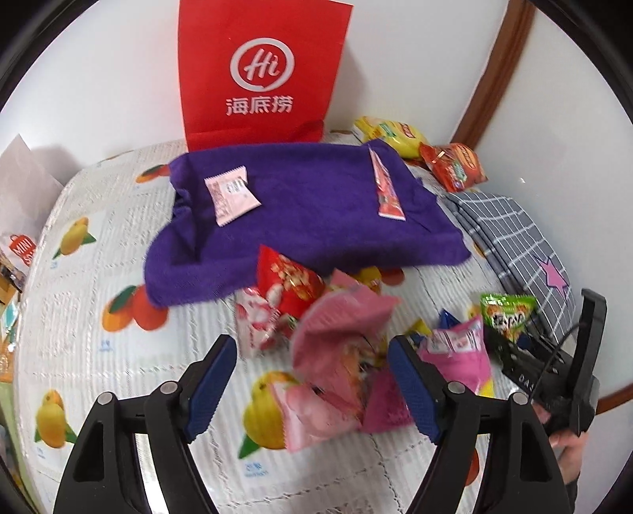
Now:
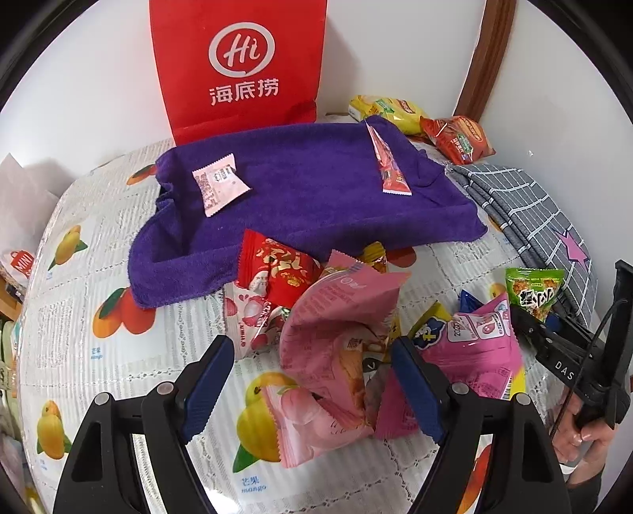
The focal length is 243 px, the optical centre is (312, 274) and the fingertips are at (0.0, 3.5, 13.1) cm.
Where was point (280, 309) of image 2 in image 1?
[287, 317]
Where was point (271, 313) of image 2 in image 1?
[279, 320]
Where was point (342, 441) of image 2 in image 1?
[335, 432]
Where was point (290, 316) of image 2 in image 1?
[301, 325]
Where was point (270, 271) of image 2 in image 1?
[283, 285]
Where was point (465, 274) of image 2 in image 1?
[447, 295]
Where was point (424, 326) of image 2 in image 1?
[408, 338]
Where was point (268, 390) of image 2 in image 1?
[274, 385]
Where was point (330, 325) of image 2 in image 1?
[335, 334]
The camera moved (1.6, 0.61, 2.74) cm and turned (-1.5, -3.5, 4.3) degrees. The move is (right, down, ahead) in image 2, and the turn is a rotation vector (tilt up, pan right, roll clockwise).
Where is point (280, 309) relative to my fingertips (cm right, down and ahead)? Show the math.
In image 1: (287, 317)
Lens distortion: small
Without the rotation = (287, 317) rotated by (1.5, 3.5, -4.3) degrees = (305, 311)
Disparity in x = 305 - 280 = 25 px
Pixels from centre = 305 - 312 = -7 px
Depth = (focal length * move right - pixels from centre * move ahead) / disparity = (243 * 1.6 - (-7) * 2.74) / 25 = (388.8 - (-19.18)) / 25 = 407.98 / 25 = 16.3 cm
Right of the camera = (x - centre x) * depth / focal length = (280 - 312) * 16.3 / 243 = -2.1 cm
Down from the camera = (y - centre y) * depth / focal length = (309 - 274) * 16.3 / 243 = 2.3 cm
Offset = (right, down, depth) - fingertips = (-2.1, 2.3, 16.3) - (0.0, 3.5, 13.1) = (-2.1, -1.2, 3.2) cm
Would the fingertips close on that exact spot? no
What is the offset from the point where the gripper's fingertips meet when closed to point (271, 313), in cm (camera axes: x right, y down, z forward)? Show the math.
In image 1: (279, 320)
Lens distortion: small
Without the rotation = (279, 320) rotated by (1.5, 3.5, -4.3) degrees = (297, 315)
Disparity in x = 297 - 271 = 26 px
Pixels from centre = 297 - 312 = -15 px
Depth = (focal length * move right - pixels from centre * move ahead) / disparity = (243 * 1.6 - (-15) * 2.74) / 26 = (388.8 - (-41.1)) / 26 = 429.9 / 26 = 16.5 cm
Right of the camera = (x - centre x) * depth / focal length = (271 - 312) * 16.5 / 243 = -2.8 cm
Down from the camera = (y - centre y) * depth / focal length = (313 - 274) * 16.5 / 243 = 2.6 cm
Offset = (right, down, depth) - fingertips = (-2.8, 2.6, 16.5) - (0.0, 3.5, 13.1) = (-2.8, -0.9, 3.4) cm
Would the fingertips close on that exact spot? no
